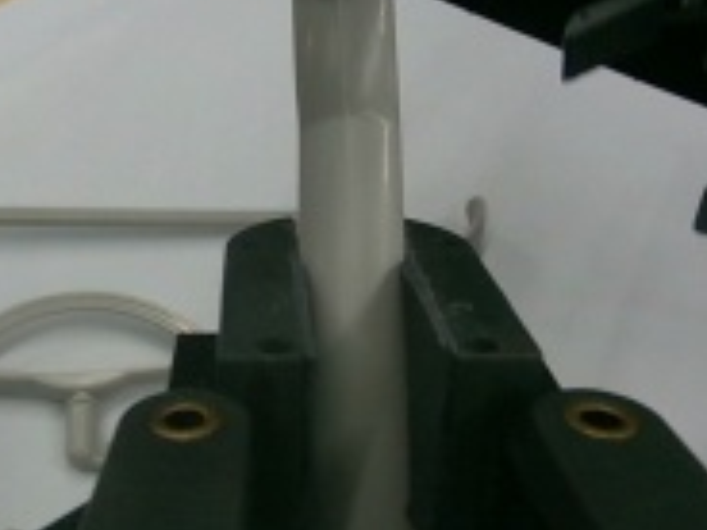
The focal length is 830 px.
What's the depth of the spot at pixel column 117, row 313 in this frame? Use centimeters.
Its depth is about 36.5 cm.
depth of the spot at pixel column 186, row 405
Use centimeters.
It's 7.3 cm away.
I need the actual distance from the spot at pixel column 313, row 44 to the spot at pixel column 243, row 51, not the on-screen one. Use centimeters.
Straight line: 42.9 cm.
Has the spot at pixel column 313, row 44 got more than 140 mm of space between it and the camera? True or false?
false
